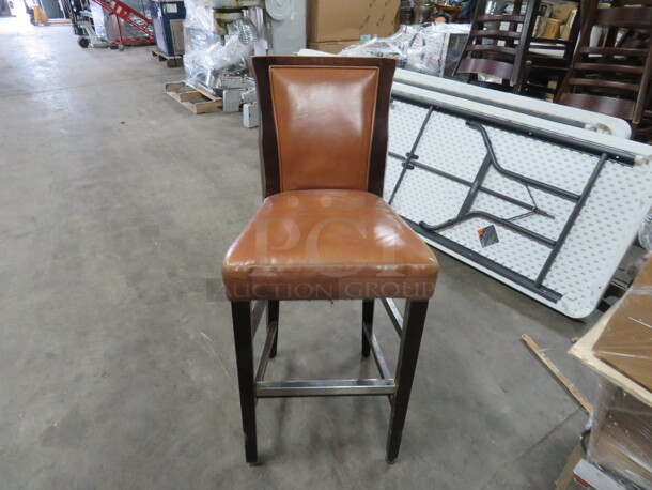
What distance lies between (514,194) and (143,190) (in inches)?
80.7

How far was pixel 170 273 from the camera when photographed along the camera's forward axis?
5.73 ft

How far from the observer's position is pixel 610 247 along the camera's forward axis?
1.44 metres

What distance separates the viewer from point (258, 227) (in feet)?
2.88

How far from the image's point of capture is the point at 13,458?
105 centimetres

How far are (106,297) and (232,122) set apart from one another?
2438 mm

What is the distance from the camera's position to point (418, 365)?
53.4 inches

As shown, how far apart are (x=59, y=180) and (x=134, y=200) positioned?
0.63 m

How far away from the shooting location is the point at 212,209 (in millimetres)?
2238

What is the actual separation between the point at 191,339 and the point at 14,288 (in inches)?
33.2

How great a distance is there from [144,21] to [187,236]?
604cm

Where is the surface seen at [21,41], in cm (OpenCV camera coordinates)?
(-552, -370, 719)

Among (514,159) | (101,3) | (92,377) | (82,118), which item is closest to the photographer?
(92,377)

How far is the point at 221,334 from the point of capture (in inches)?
57.1

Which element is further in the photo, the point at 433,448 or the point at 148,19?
the point at 148,19

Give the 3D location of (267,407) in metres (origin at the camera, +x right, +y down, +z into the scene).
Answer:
(-0.18, 0.49, 1.21)

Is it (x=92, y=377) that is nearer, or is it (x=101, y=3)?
(x=92, y=377)

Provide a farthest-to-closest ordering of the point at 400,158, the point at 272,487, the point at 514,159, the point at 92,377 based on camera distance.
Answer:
the point at 400,158 > the point at 514,159 > the point at 92,377 > the point at 272,487

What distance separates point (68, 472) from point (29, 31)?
10456 millimetres

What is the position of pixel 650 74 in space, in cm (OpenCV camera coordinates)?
(135, -71, 164)

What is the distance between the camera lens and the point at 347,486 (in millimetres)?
1011

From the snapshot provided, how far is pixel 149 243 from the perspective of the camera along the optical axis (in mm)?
1940

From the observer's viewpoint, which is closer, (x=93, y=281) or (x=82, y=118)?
(x=93, y=281)
